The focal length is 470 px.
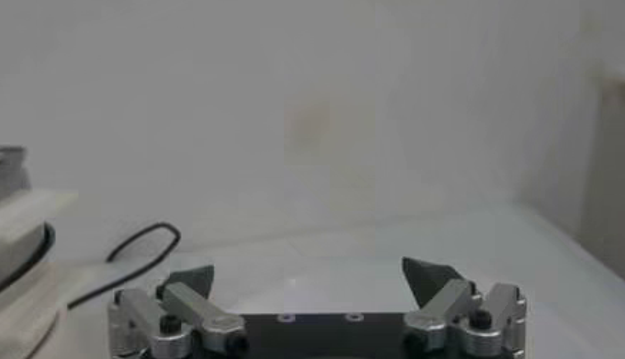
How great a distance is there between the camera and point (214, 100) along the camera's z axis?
59.9cm

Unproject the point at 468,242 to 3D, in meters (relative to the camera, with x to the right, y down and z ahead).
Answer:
(0.180, 0.073, 0.557)

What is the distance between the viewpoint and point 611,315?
0.40 meters

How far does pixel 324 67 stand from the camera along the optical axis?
1.931ft

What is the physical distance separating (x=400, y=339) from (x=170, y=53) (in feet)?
1.70

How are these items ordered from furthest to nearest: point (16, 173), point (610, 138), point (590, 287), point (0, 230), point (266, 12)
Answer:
point (610, 138), point (266, 12), point (590, 287), point (16, 173), point (0, 230)

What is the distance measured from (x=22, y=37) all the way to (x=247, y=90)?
0.31 meters

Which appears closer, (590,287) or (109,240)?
(590,287)

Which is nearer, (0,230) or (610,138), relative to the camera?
(0,230)

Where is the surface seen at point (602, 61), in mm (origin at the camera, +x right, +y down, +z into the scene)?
(360, -147, 594)

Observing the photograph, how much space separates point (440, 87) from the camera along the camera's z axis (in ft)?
1.97

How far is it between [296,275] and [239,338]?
402 mm

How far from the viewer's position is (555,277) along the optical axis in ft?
1.53

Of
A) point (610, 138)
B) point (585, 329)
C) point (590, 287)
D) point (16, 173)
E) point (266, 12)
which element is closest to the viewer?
point (16, 173)

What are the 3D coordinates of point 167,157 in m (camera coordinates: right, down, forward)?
(-0.195, -0.030, 0.622)

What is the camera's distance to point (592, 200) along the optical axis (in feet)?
2.12

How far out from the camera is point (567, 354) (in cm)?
33.4

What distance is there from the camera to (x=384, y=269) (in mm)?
500

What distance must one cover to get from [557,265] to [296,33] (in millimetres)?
387

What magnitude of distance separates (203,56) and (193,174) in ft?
0.52

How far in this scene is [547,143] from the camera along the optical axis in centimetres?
62.4

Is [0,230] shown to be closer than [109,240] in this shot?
Yes

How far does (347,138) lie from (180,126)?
0.22 metres
